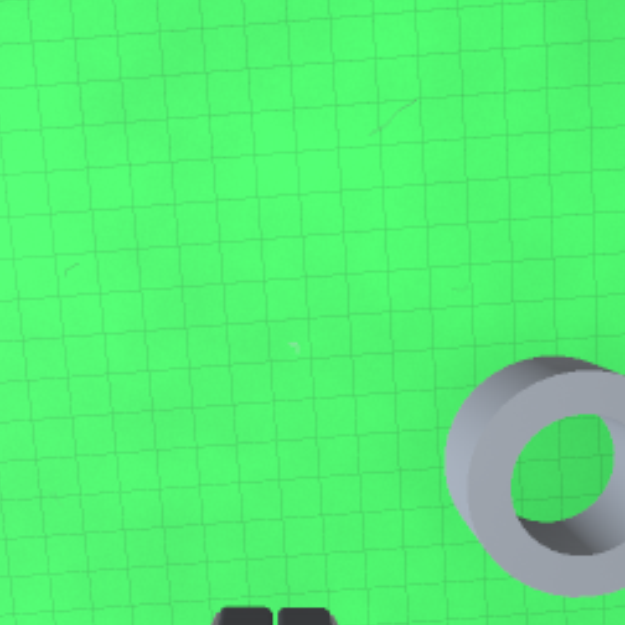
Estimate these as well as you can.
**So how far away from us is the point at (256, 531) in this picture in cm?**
17.9 cm

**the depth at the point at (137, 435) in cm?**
17.4 cm

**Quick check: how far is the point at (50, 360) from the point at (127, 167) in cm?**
5.0 cm

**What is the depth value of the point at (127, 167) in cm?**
16.7 cm

